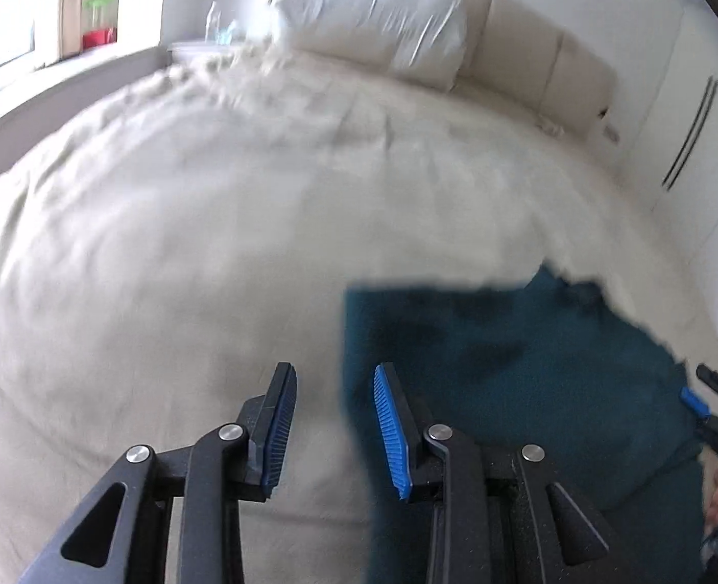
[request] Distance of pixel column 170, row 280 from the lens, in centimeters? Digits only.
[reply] 16.8
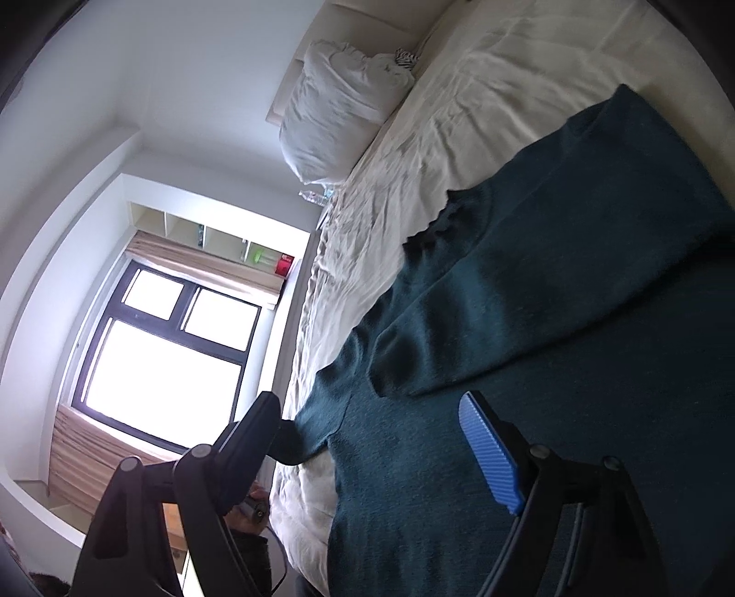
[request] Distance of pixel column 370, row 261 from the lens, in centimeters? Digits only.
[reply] 52.5
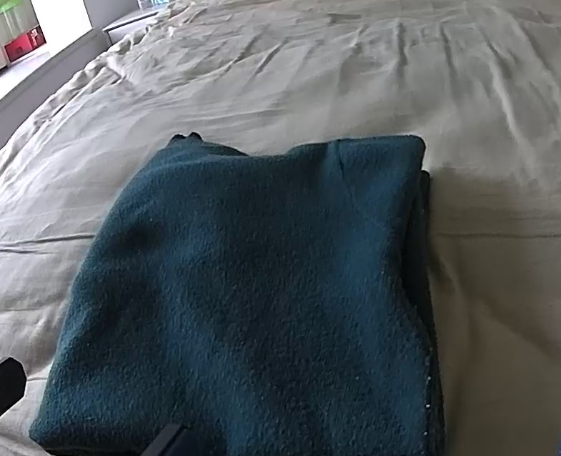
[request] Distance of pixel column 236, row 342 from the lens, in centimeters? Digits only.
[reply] 21.9
